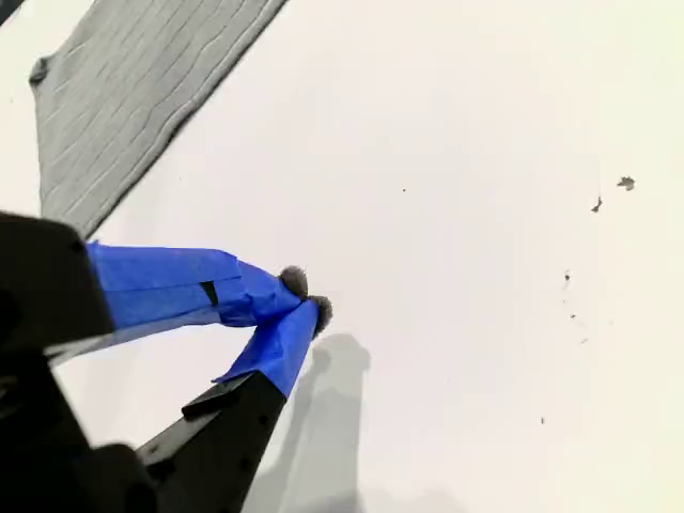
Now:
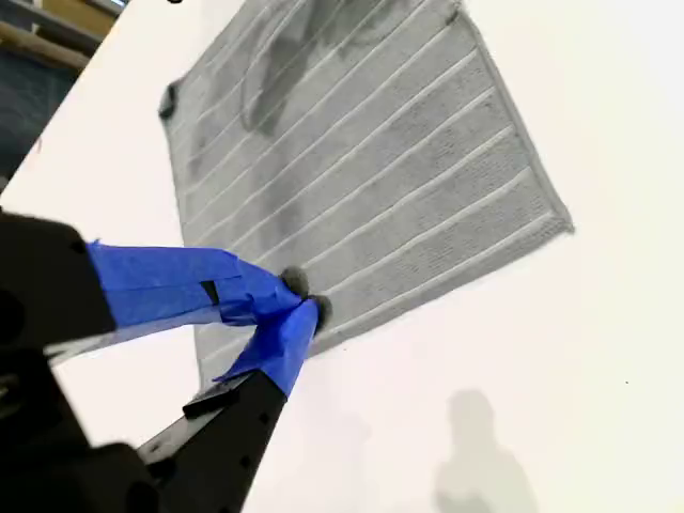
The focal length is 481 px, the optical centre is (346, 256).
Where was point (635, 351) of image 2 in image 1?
[429, 165]
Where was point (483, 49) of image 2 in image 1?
out of view
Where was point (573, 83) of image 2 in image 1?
out of view
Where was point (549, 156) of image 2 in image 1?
out of view
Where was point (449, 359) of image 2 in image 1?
[265, 184]
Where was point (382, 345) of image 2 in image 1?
[212, 174]
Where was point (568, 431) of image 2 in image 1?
[342, 248]
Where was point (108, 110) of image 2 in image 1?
out of view
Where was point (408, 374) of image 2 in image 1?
[224, 201]
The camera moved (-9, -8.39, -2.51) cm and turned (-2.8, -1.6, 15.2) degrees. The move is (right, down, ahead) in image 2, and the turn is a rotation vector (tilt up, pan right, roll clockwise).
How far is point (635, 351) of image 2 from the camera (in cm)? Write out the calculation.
Match in image 1: (429, 165)
Lens distortion: small
Corrected for the turn = (429, 165) rotated by (2.8, 1.6, -15.2) degrees = (413, 119)
Shift in y = 119 − 351 = -232 px
Pixels from centre = 119 − 256 = -137 px
Depth = (focal length × move down − pixels from centre × move ahead) / shift = (481 × (-8.39) − (-137) × (-2.51)) / (-232) = (-4035.59 − 343.87) / (-232) = -4379.46 / (-232) = 18.9 cm
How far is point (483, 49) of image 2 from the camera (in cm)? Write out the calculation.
Match in image 1: out of view, so can't triangulate
Depth by eye ≈ 25.5 cm
